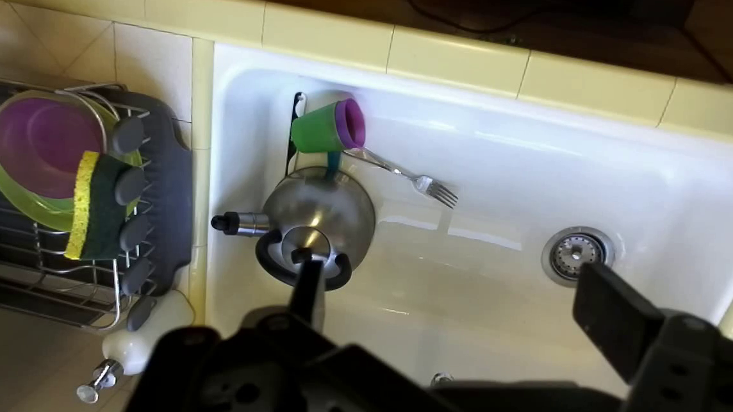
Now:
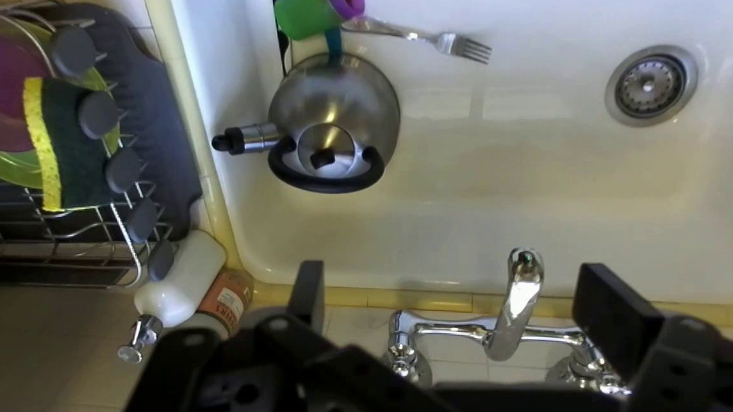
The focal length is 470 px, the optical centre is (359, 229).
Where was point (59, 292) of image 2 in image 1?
[23, 316]
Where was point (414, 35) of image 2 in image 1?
[398, 171]
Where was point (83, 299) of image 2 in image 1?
[45, 328]
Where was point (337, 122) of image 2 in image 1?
[320, 228]
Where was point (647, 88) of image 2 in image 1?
[575, 256]
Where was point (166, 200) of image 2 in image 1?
[157, 259]
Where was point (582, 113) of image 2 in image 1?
[522, 264]
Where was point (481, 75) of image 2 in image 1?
[447, 215]
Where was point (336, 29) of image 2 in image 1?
[338, 152]
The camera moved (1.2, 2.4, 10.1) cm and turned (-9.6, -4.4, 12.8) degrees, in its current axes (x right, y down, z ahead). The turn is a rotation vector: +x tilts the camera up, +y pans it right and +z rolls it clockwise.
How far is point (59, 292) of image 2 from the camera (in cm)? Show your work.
In image 1: (23, 316)
Lens distortion: small
Corrected for the turn = (23, 316) rotated by (9.6, 4.4, -12.8) degrees = (100, 297)
Disparity in x = 100 - 59 = 41 px
Pixels from centre = 100 - 359 = -259 px
Depth = (focal length × move right - pixels from centre × move ahead) / disparity = (470 × 1.2 - (-259) × 10.1) / 41 = (564 - (-2615.9)) / 41 = 3179.9 / 41 = 77.6 cm
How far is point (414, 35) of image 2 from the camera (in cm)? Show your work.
In image 1: (398, 171)
Lens distortion: small
Corrected for the turn = (398, 171) rotated by (9.6, 4.4, -12.8) degrees = (413, 77)
Disparity in y = 77 - 35 = 42 px
Pixels from centre = 77 - 229 = -152 px
Depth = (focal length × move down - pixels from centre × move ahead) / disparity = (470 × 2.4 - (-152) × 10.1) / 42 = (1128 - (-1535.2)) / 42 = 2663.2 / 42 = 63.4 cm
